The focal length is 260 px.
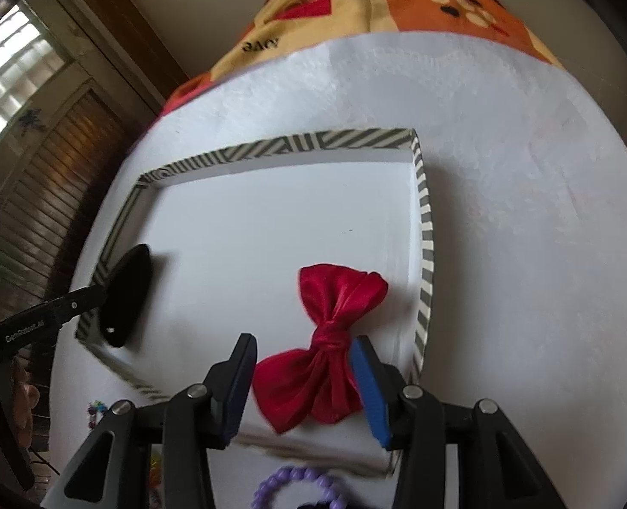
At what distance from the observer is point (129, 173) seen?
35.1 centimetres

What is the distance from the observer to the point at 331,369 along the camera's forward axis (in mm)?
128

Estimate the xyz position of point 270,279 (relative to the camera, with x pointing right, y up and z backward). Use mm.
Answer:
(-32, -19, -193)

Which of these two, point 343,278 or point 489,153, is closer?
point 343,278

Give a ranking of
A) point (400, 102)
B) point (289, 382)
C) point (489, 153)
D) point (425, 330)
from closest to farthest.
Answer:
1. point (425, 330)
2. point (289, 382)
3. point (489, 153)
4. point (400, 102)

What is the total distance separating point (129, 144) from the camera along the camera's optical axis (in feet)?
1.613

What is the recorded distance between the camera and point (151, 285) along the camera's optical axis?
0.230 metres

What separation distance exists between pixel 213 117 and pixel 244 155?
0.108 meters

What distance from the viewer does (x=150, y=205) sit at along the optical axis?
11.68 inches

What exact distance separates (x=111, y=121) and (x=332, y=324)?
26.40 inches

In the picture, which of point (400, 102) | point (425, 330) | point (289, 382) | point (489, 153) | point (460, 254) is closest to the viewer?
point (425, 330)

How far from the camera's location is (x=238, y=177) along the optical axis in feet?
0.851

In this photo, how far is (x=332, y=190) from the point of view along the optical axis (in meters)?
0.215

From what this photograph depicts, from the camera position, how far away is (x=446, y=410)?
0.217ft

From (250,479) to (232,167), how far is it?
281 mm

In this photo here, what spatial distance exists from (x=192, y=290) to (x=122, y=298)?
0.257ft

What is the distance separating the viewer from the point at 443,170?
19.4cm

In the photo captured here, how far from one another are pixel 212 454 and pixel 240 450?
27mm

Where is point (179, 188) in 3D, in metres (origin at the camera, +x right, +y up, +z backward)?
(-0.166, 0.085, -0.289)

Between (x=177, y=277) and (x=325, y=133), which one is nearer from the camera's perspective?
(x=325, y=133)

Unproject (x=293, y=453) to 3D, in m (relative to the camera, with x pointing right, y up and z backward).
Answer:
(-0.009, -0.104, -0.109)

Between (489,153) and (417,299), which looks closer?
(417,299)

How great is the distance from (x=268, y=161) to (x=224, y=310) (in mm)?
146
